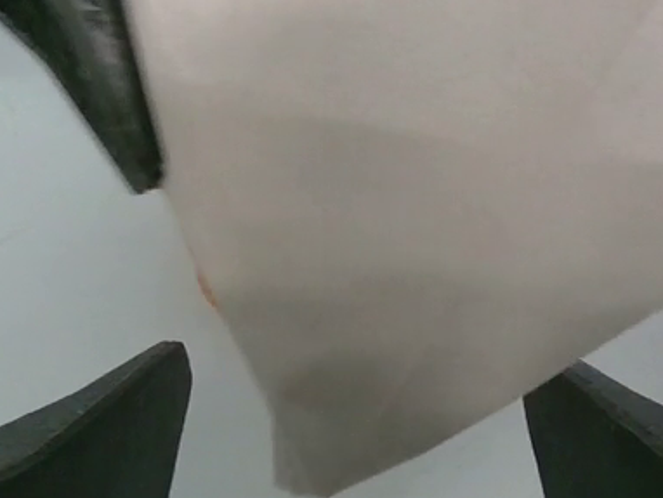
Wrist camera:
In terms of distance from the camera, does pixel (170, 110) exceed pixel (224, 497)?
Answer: no
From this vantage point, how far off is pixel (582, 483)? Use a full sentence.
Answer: Pixel (582, 483) has a depth from the camera of 108 mm.
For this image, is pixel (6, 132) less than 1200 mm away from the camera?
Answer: yes
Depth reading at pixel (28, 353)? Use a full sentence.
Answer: Along the camera's viewing axis, pixel (28, 353) is 466 mm out.
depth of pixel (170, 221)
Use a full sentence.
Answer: Pixel (170, 221) has a depth from the camera of 514 mm.
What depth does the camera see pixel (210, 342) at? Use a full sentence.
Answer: The z-distance from the camera to pixel (210, 342) is 492 mm.
